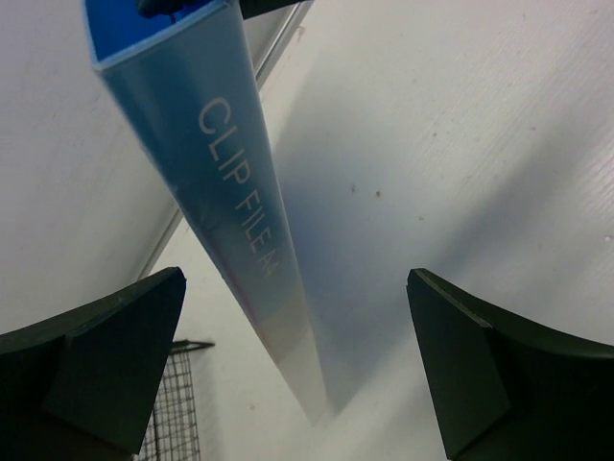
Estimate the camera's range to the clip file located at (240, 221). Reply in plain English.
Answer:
Roughly 12 cm from the viewpoint.
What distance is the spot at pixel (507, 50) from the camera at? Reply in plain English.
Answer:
About 30 cm.
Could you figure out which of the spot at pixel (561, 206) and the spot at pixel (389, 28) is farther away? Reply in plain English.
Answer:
The spot at pixel (389, 28), by depth.
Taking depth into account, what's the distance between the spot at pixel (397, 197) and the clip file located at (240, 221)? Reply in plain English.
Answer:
I get 24 cm.
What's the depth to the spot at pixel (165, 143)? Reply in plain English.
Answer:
9 cm or so.
